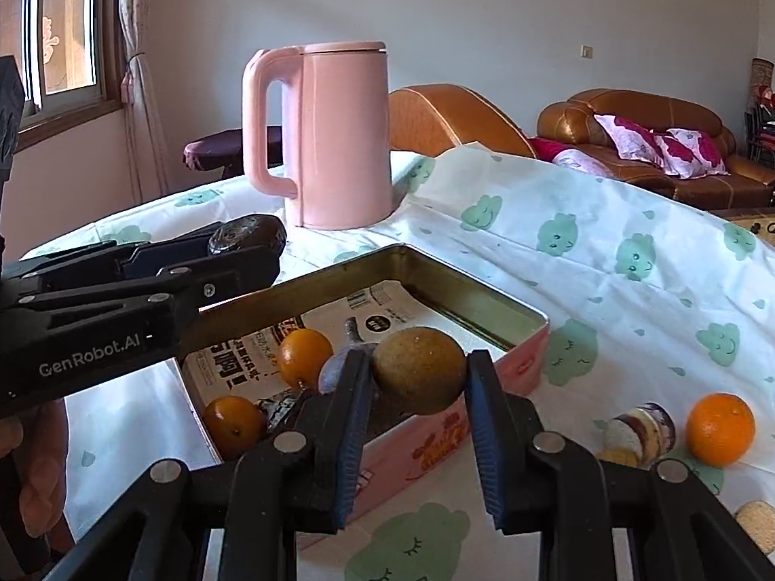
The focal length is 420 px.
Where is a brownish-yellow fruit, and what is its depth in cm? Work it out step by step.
Position in the image: (418, 364)
Endpoints: (374, 370), (465, 370)
Size in pixels = 465 - 374 = 91 px
Actual size: about 2.6 cm
Distance = focal length * actual size / size in pixels = 420 * 2.6 / 91 = 12.0 cm
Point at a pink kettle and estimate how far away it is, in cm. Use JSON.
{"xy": [335, 119], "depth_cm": 43.2}
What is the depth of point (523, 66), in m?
2.507
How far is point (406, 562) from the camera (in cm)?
14.9
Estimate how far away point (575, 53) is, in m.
2.549
